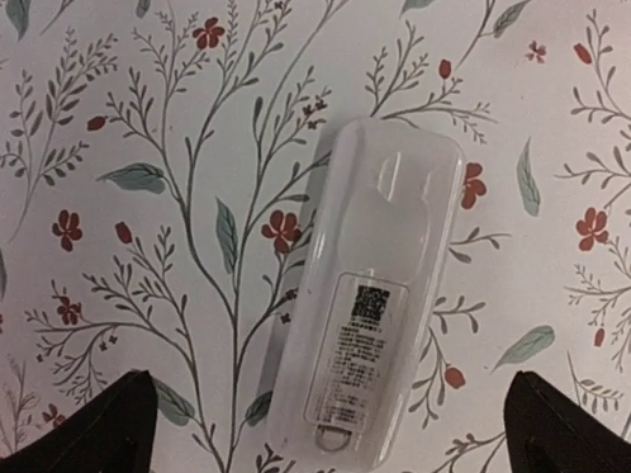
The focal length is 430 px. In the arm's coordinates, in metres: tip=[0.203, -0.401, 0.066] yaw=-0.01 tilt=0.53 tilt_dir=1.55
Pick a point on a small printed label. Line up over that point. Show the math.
Small printed label: pixel (354, 365)
Going straight down, the gripper lands at: (330, 351)
Offset right in the image ≈ 0.008 m
Offset up in the image ≈ -0.005 m
Image right, in the arm's axes = (cos(yaw), sin(yaw)) = (cos(-0.01), sin(-0.01)) = (1.000, -0.010)
Image up, in the arm's axes = (-sin(yaw), cos(yaw)) = (0.010, 1.000)
Move = offset right × image right + offset up × image up = 0.008 × (1.000, -0.010) + (-0.005) × (0.010, 1.000) = (0.008, -0.005) m
New position = tip + move = (0.203, -0.401) + (0.008, -0.005) = (0.211, -0.406) m
Distance to move = √(0.008² + (-0.005)²) = 0.009 m
Lined up to begin with (within 0.02 m)? 0.009 < 0.02, so yes
